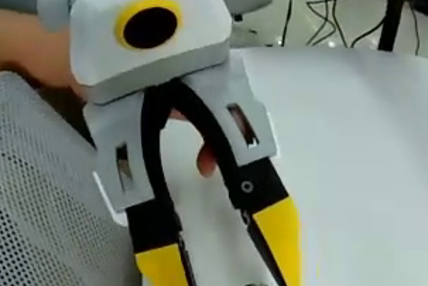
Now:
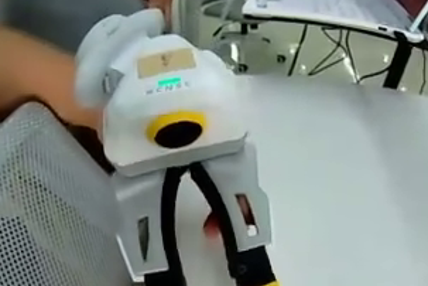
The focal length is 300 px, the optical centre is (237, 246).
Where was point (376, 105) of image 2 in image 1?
[373, 66]
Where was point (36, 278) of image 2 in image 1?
[15, 261]
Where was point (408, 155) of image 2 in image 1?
[415, 110]
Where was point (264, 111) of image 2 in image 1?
[259, 78]
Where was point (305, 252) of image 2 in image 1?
[323, 212]
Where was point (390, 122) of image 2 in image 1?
[391, 81]
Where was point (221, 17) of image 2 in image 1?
hidden
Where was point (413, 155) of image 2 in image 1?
[419, 110]
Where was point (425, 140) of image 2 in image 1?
out of view
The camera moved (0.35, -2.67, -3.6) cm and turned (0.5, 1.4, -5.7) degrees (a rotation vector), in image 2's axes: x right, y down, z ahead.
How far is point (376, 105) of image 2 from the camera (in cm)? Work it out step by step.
Same point in image 1: (373, 66)
Lens distortion: too large to triangulate
Depth ≈ 44.0 cm
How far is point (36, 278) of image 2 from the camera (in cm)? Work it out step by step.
Same point in image 1: (15, 261)
Lens distortion: too large to triangulate
Depth ≈ 18.6 cm
